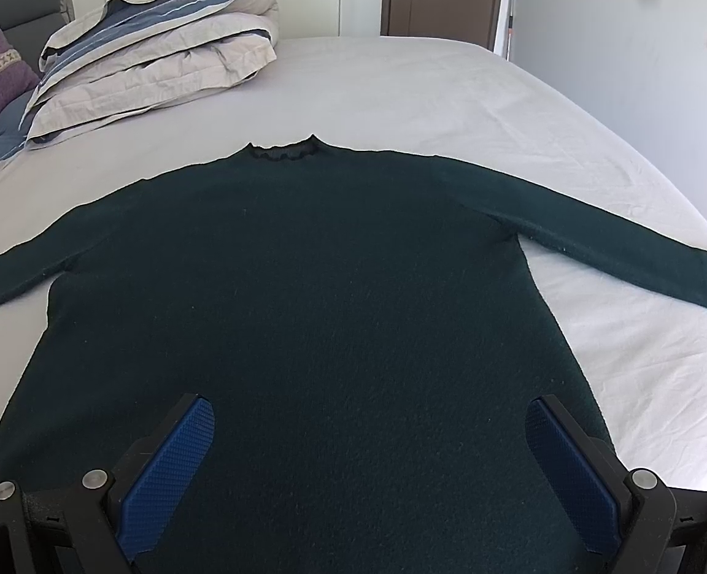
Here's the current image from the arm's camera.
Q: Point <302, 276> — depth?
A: About 350 mm from the camera.
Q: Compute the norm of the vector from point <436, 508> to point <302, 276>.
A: They're about 229 mm apart.
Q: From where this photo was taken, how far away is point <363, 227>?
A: Point <363, 227> sits about 403 mm away.
